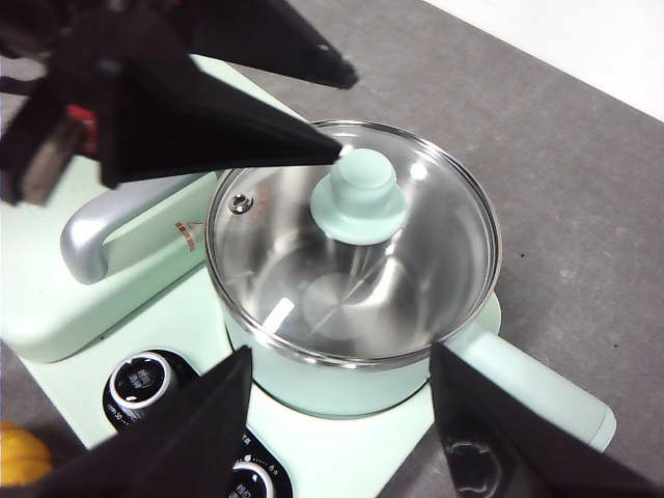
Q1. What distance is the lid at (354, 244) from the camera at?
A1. 23.8 cm.

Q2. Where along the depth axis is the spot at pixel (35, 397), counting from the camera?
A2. 32.6 cm.

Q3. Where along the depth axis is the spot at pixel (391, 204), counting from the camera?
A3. 22.7 cm.

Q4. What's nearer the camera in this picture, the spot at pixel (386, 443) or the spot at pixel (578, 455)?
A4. The spot at pixel (578, 455).

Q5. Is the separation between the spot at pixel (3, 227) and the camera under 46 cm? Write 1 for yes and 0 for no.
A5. 1

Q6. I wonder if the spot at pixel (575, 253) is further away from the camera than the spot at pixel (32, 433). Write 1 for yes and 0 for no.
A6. 1

